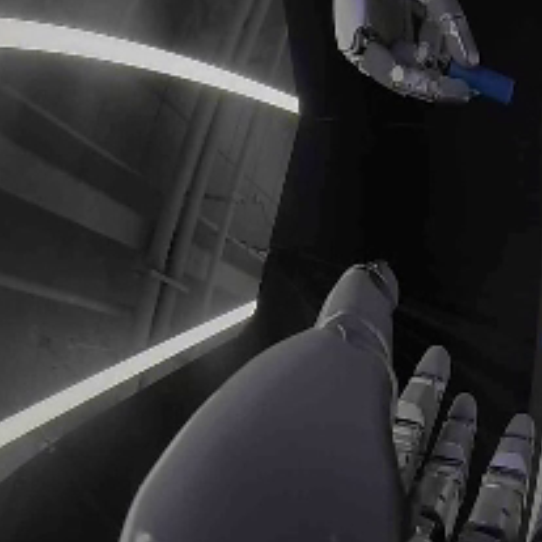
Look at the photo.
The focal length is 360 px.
the surface at (116, 284)–the surface at (69, 205) distance (meters): 0.62
the surface at (95, 234)–the surface at (106, 208) distance (meters): 0.16
the surface at (195, 187)–the surface at (56, 181) distance (meters): 0.93
lens-to-surface at (106, 208) distance (meters): 2.30
the surface at (116, 284) distance from viewpoint (meters): 2.51
viewer distance to the surface at (195, 187) (meters): 2.48
